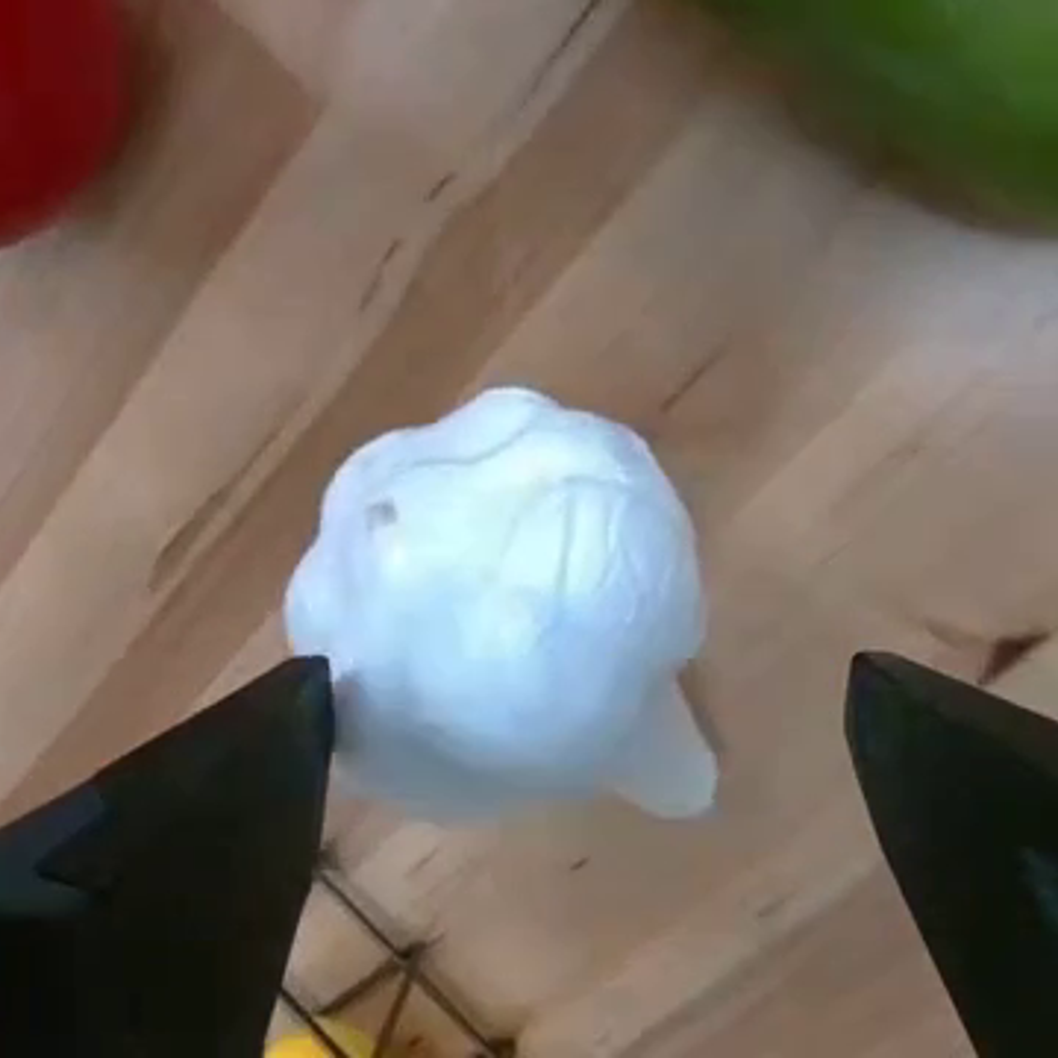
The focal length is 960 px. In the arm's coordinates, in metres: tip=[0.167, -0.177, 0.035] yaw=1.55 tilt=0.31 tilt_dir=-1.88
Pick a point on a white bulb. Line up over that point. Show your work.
White bulb: at (501, 601)
Going straight down, the gripper lands at: (606, 696)
Error right in the picture ≈ -0.012 m
Error up in the picture ≈ 0.012 m
Picture right, in the arm's axes = (cos(yaw), sin(yaw)) = (cos(1.55), sin(1.55)) = (0.021, 1.000)
Picture up, in the arm's axes = (-sin(yaw), cos(yaw)) = (-1.000, 0.021)
Move = error right × picture right + error up × picture up = -0.012 × (0.021, 1.000) + 0.012 × (-1.000, 0.021) = (-0.012, -0.012) m
New position = tip + move = (0.167, -0.177) + (-0.012, -0.012) = (0.155, -0.189) m
Length of the move = √((-0.012)² + (-0.012)²) = 0.017 m
Lined up before moving (within 0.02 m)? 0.017 < 0.02, so yes
